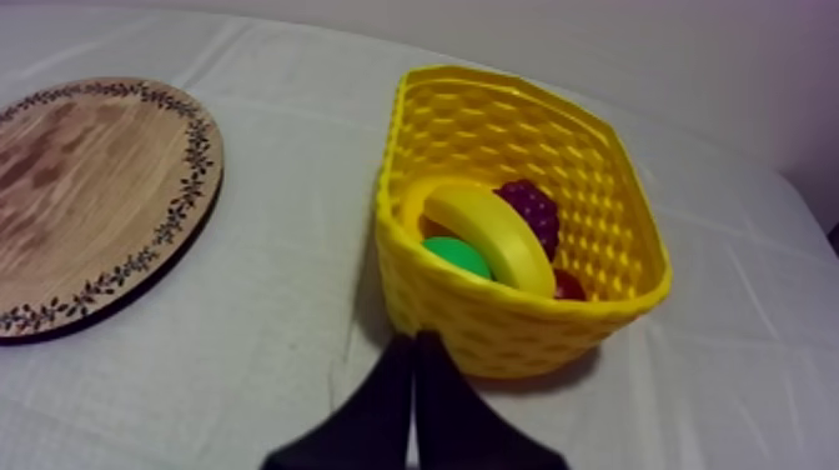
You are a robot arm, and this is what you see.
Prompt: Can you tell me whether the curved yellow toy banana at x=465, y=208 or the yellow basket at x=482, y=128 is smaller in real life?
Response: curved yellow toy banana

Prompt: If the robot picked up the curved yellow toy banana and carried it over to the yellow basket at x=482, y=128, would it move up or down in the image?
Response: up

